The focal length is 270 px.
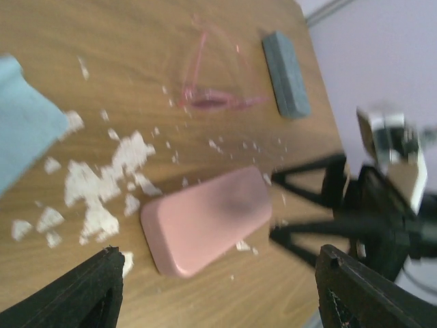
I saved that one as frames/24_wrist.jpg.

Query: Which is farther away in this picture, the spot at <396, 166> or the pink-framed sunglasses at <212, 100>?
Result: the pink-framed sunglasses at <212, 100>
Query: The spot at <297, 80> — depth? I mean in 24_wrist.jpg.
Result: 19.6 in
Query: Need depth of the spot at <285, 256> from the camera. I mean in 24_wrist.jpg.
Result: 14.9 in
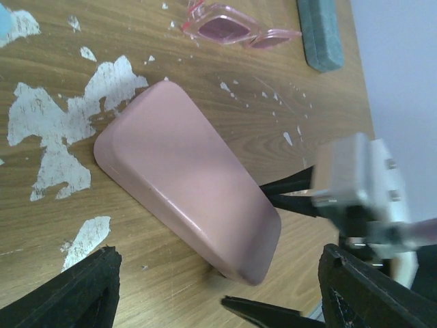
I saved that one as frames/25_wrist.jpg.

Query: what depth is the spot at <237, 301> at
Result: 7.0 in
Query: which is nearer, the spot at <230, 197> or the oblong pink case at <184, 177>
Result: the oblong pink case at <184, 177>
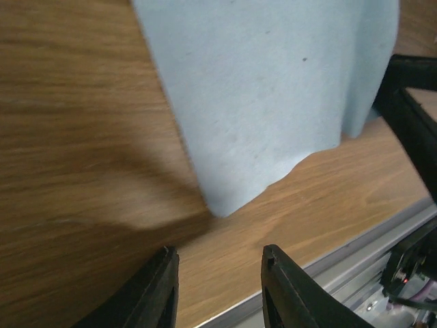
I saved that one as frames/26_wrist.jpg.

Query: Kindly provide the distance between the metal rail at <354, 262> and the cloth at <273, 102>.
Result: 8.0 in
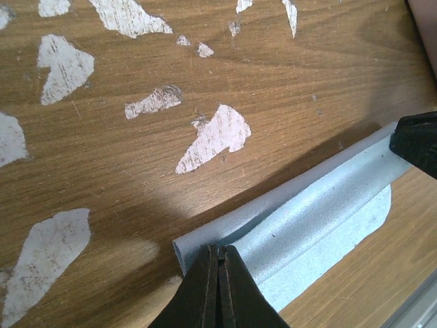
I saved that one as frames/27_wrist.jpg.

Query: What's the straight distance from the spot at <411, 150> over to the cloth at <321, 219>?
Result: 2.4 in
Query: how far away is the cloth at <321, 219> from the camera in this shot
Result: 4.6 in
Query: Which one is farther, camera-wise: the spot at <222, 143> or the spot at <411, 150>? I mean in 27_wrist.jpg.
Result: the spot at <411, 150>
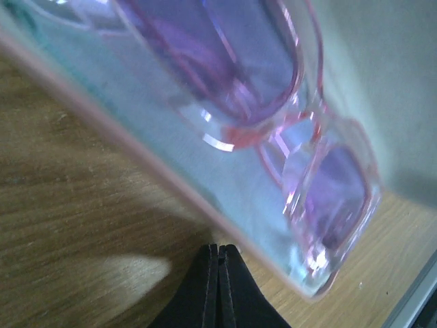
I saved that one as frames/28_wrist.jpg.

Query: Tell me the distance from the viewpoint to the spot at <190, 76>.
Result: 3.4 in
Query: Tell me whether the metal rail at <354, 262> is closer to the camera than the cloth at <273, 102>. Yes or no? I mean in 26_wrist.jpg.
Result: no
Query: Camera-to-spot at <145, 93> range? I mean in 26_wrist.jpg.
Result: 2.8 in
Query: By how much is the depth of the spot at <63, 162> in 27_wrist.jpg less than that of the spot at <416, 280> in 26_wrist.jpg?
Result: 10.8 in
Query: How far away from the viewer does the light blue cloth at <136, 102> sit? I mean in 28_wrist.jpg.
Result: 3.1 in
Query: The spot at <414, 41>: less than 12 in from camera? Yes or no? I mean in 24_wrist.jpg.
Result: no
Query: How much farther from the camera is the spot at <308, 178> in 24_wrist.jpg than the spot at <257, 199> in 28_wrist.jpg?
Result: 15.5 in
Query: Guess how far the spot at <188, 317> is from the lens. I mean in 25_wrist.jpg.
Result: 7.6 in
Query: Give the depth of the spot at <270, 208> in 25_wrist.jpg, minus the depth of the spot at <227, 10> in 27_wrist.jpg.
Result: 5.4 in
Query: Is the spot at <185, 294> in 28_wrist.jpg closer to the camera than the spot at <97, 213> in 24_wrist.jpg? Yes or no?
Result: yes
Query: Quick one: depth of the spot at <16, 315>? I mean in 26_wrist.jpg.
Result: 2.8 in
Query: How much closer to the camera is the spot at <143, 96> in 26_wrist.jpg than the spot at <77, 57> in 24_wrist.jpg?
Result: 6.2 in
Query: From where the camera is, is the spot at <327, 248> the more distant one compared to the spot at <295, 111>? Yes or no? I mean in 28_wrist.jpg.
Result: yes
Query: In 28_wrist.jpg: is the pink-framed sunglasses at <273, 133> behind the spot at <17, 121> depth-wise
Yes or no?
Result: yes
